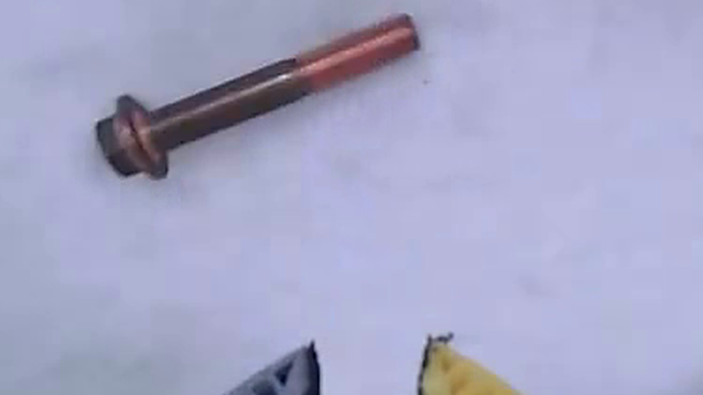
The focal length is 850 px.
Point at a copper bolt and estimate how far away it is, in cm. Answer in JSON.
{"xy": [250, 94], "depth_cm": 19.7}
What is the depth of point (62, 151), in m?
0.21
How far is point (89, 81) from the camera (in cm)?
19.9
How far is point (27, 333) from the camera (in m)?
0.23
